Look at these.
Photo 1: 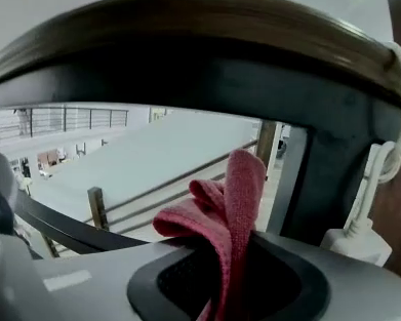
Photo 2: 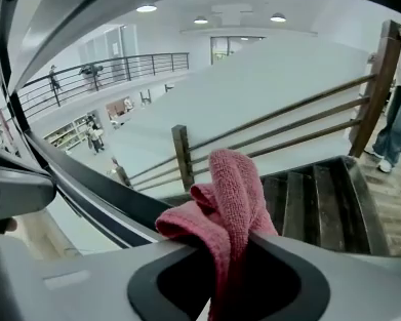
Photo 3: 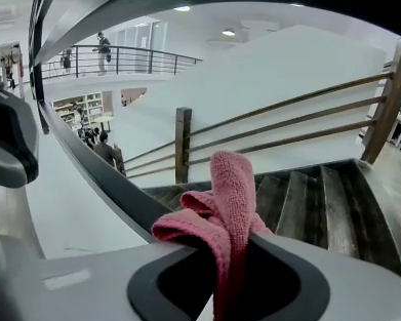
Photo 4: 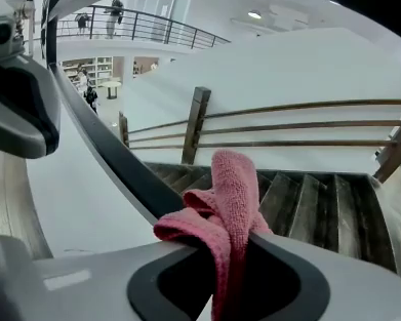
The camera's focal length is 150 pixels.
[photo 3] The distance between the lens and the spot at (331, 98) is 0.83 metres.
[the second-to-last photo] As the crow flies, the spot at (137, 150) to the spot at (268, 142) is 2.28 metres.
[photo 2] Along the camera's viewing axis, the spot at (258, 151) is 1.48 metres out.
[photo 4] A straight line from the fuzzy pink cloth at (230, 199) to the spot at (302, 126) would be 1.29 metres long.
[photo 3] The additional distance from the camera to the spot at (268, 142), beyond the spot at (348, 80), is 0.57 metres.
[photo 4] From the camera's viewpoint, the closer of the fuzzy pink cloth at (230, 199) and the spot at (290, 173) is the fuzzy pink cloth at (230, 199).
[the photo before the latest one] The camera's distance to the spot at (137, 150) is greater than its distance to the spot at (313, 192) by 1.88 metres.
